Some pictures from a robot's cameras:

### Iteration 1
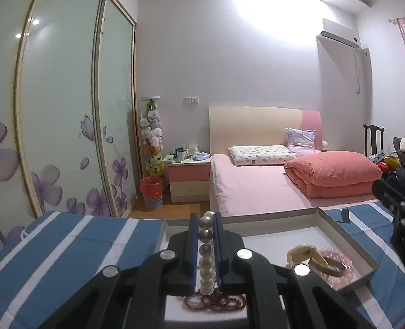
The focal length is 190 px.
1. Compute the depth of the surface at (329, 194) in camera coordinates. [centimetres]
about 101 cm
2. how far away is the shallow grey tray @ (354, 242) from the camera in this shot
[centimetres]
about 21 cm
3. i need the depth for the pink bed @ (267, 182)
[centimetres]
about 134 cm

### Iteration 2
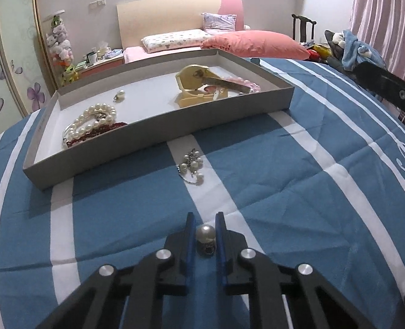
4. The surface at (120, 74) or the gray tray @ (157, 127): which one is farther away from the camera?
the surface at (120, 74)
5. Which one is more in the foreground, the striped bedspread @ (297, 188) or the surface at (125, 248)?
the surface at (125, 248)
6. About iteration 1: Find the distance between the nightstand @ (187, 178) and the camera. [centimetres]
about 191 cm
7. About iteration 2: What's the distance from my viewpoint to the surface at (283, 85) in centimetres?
about 22 cm
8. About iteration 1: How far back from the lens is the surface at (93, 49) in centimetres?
about 109 cm
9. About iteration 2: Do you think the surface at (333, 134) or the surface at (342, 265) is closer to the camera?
the surface at (342, 265)
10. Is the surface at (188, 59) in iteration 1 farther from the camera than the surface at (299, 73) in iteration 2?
yep
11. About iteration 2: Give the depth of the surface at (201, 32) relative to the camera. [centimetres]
about 158 cm
